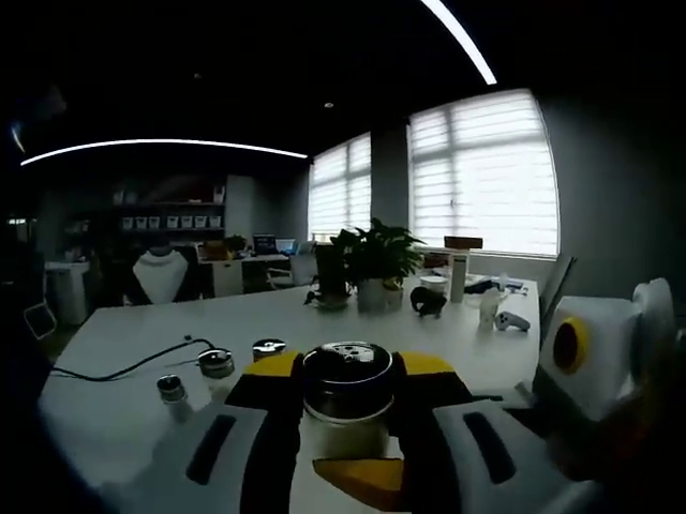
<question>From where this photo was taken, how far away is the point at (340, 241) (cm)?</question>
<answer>96.7 cm</answer>
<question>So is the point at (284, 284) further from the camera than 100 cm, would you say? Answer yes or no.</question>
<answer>Yes</answer>
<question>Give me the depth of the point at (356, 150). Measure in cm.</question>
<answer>327.5 cm</answer>
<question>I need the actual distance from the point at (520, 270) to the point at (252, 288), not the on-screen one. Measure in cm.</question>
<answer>368.2 cm</answer>
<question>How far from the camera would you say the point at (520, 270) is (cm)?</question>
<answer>161.8 cm</answer>
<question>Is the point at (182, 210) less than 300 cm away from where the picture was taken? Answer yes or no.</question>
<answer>No</answer>
